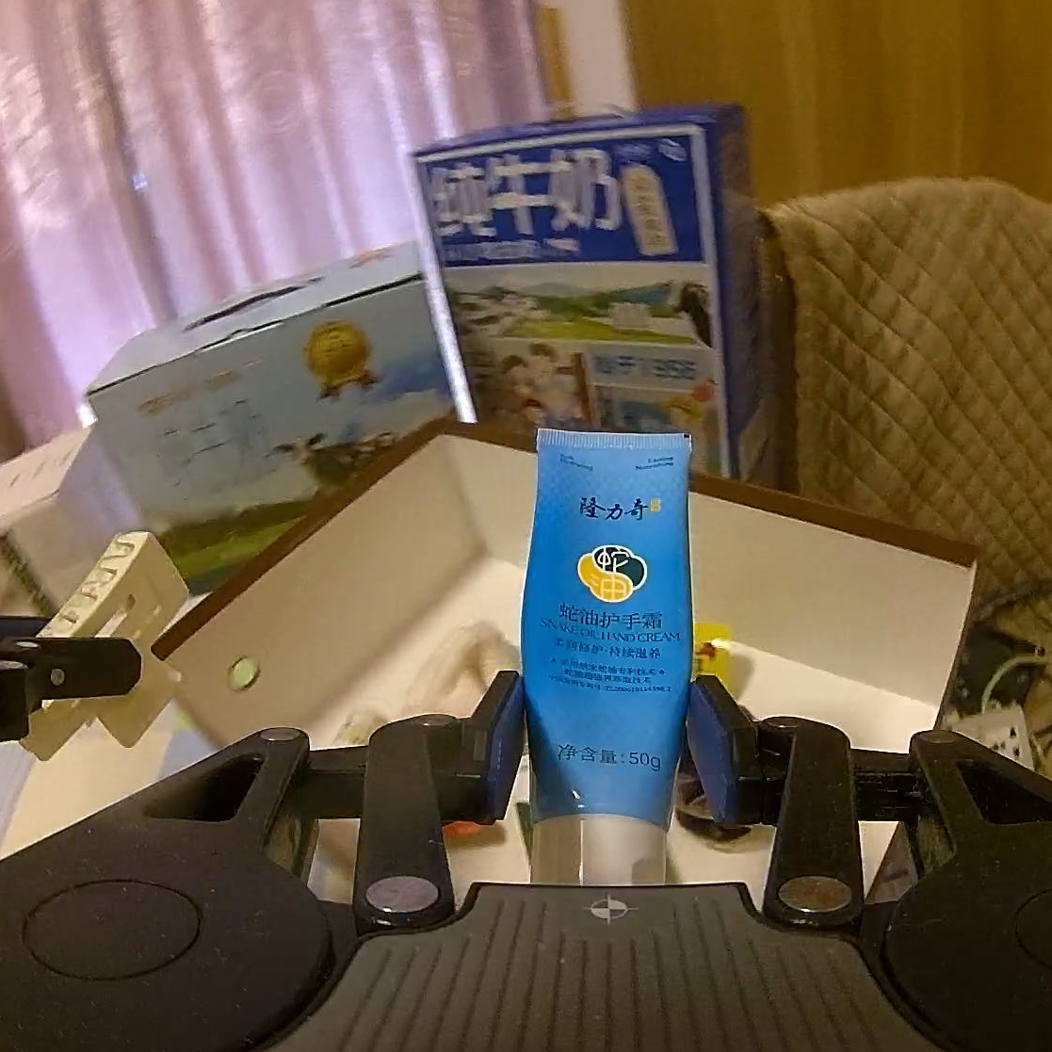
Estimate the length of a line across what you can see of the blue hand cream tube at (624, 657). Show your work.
Physical size ≈ 3.4 cm
Edges: (523, 655), (690, 659)
Apparent size = √((690 - 523)² + (659 - 655)²) = 167 px
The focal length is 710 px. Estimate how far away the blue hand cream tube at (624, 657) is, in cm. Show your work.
Depth = focal length · physical size / apparent size = 710 · 3.4 / 167 = 14.5 cm
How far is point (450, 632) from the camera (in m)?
0.448
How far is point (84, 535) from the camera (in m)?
0.480
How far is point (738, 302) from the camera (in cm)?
45.2
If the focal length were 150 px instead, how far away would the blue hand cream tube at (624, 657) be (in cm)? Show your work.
Depth = focal length · physical size / apparent size = 150 · 3.4 / 167 = 3.1 cm
